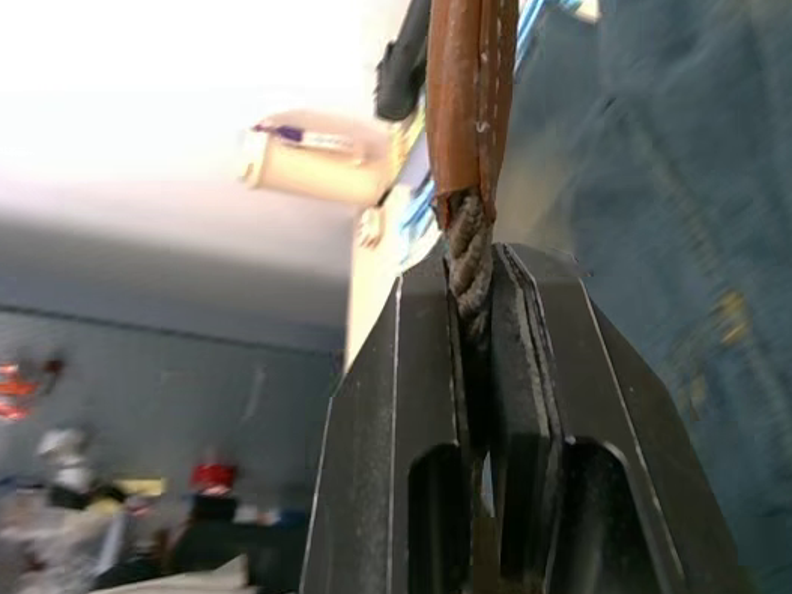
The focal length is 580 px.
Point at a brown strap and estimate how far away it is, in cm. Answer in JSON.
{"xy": [474, 12], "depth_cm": 7.4}
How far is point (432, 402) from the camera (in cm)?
6.1
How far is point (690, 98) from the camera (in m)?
0.262
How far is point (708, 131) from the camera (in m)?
0.248
